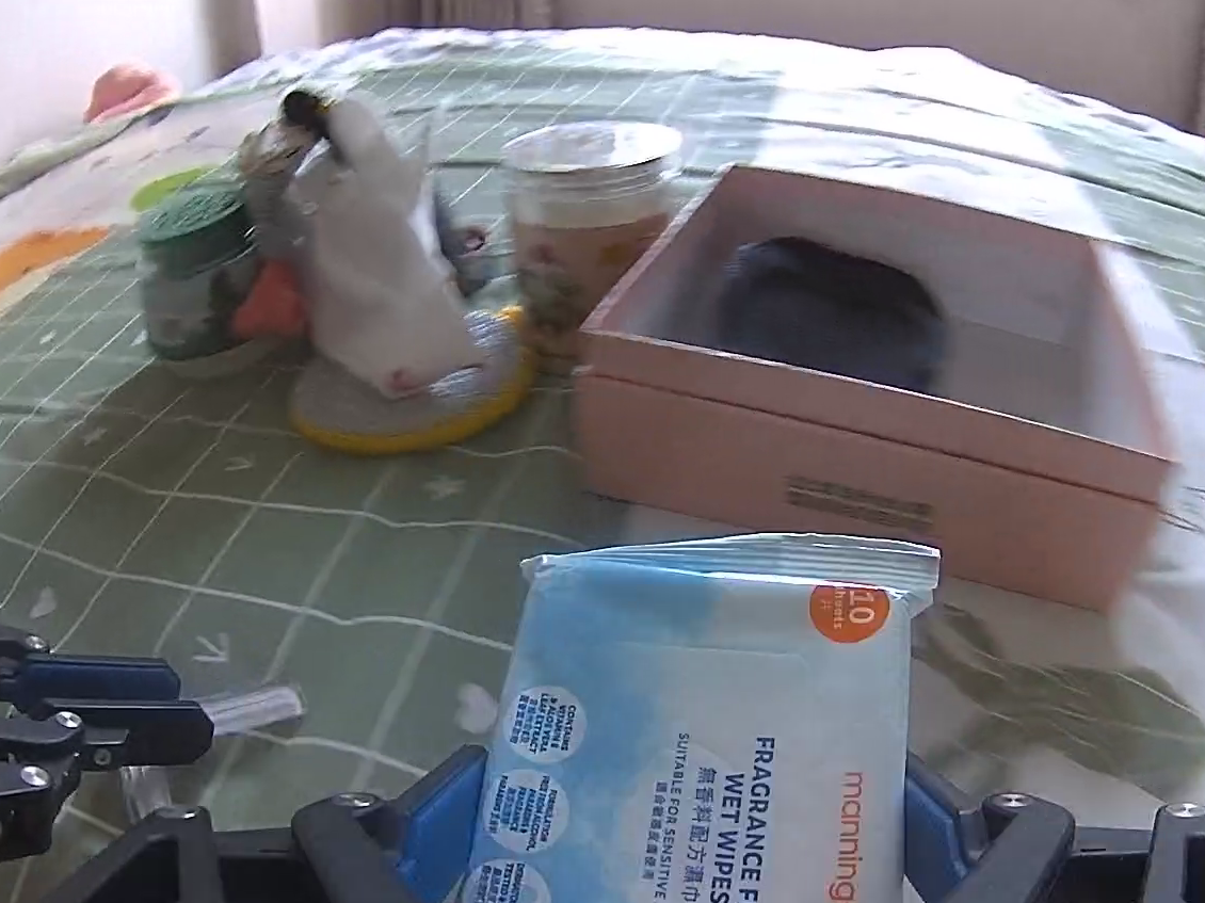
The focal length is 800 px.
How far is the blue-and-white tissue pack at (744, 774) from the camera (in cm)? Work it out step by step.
Actual size ≈ 6.8 cm
Endpoints: (491, 749), (903, 790)
Size in the image = √((903 − 491)² + (790 − 749)²) = 414 px
Distance = focal length × actual size ÷ size in the image = 800 × 6.8 ÷ 414 = 13.1 cm
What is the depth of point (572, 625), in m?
0.142
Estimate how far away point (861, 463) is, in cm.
24.8
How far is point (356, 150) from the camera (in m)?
0.309
